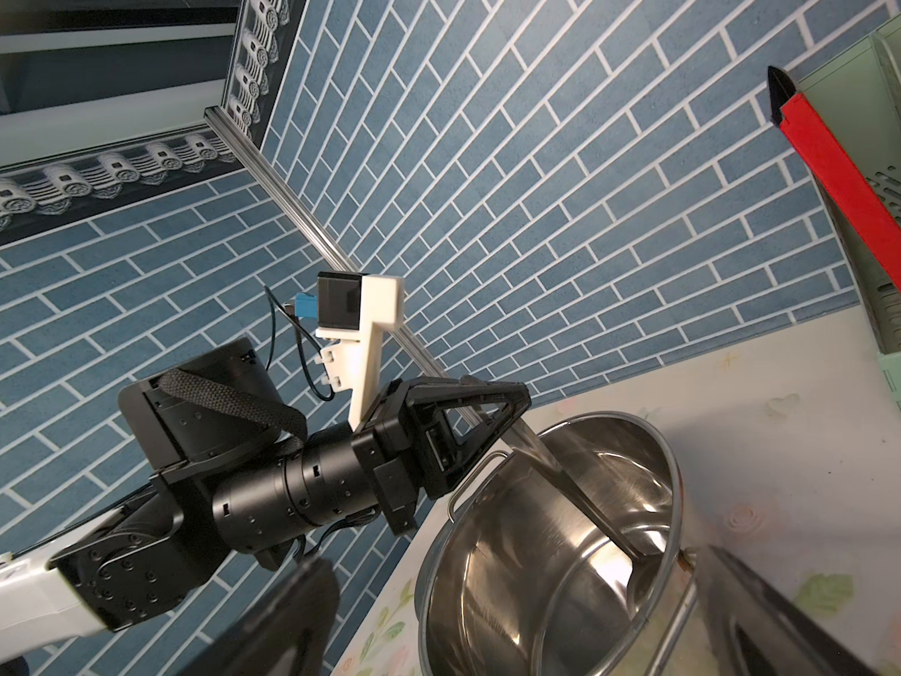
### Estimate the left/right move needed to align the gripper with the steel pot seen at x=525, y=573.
That's 2.0 cm to the right.

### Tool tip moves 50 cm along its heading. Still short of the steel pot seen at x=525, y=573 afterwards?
no

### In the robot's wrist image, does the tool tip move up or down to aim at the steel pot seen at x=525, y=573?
Shift down, then it points at the steel pot seen at x=525, y=573.

